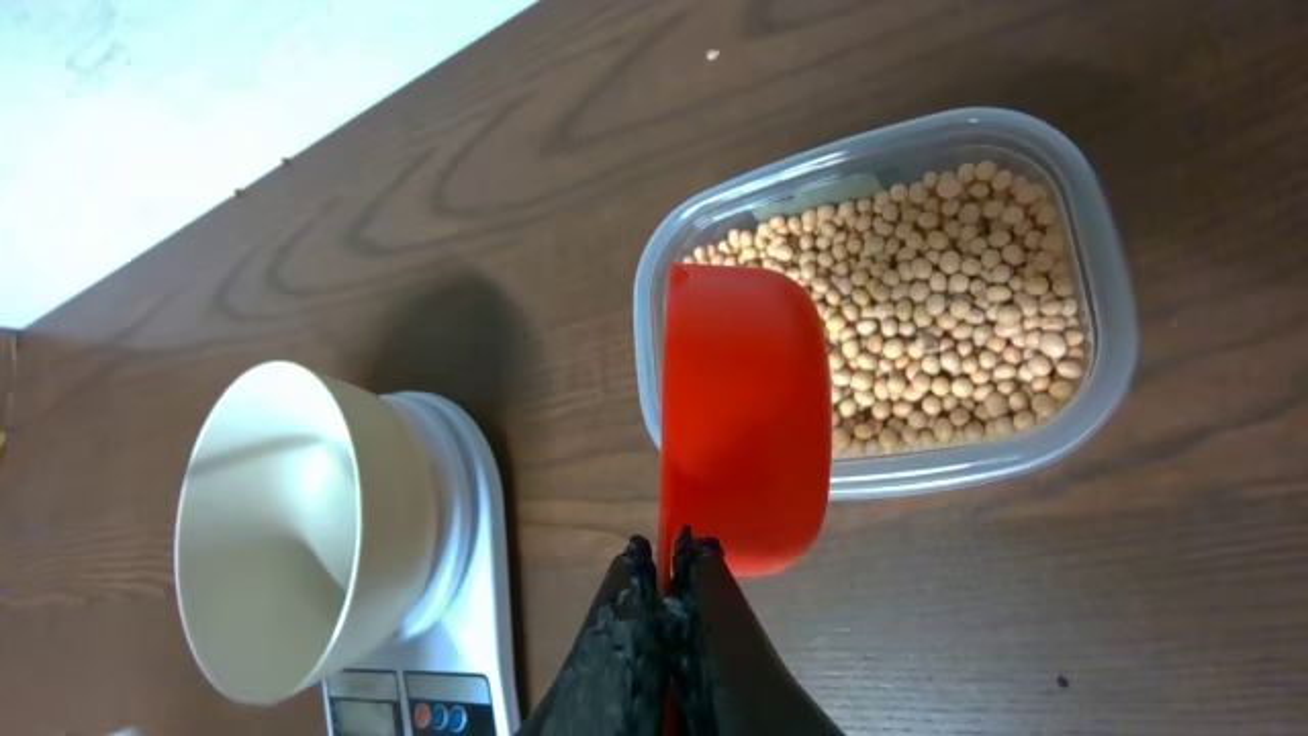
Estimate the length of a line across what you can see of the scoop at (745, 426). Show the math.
True size ≈ 2.6 cm
Endpoints: (663, 425), (829, 429)
Apparent size = √((829 - 663)² + (429 - 425)²) = 166 px
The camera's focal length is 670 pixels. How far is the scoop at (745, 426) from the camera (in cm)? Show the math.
Depth = focal length × true size / apparent size = 670 × 2.6 / 166 = 10.5 cm
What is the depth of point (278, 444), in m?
0.392
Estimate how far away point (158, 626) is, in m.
0.568
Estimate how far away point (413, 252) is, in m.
0.457
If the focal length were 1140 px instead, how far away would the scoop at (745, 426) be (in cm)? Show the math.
Depth = focal length × true size / apparent size = 1140 × 2.6 / 166 = 17.9 cm
